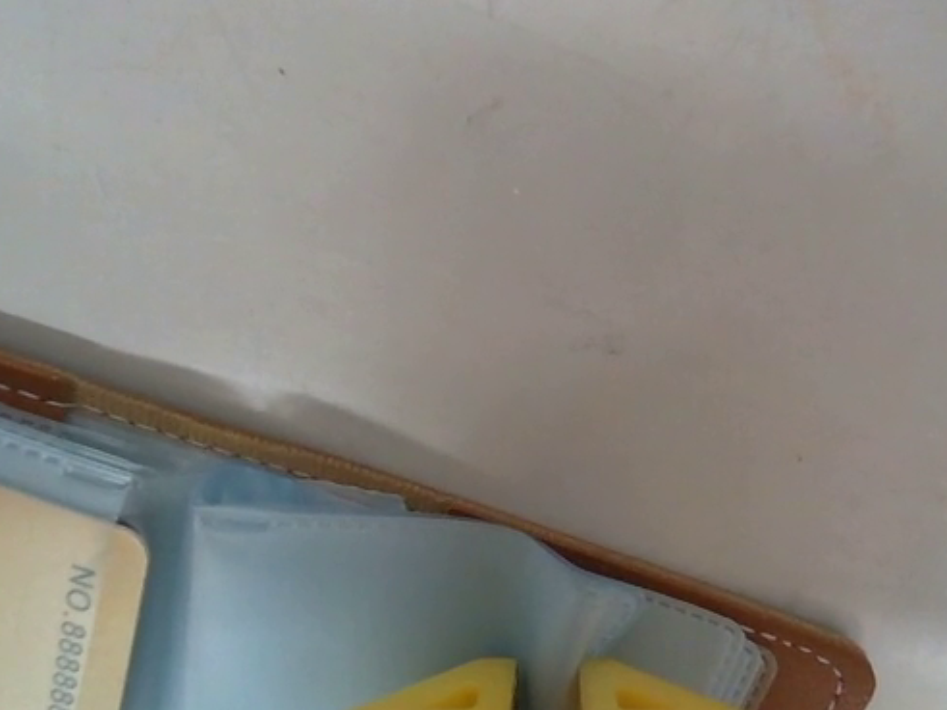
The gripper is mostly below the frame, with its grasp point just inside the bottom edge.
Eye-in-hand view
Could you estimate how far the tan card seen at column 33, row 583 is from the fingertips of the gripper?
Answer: 2.3 inches
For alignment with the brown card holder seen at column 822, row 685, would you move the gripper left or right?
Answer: right
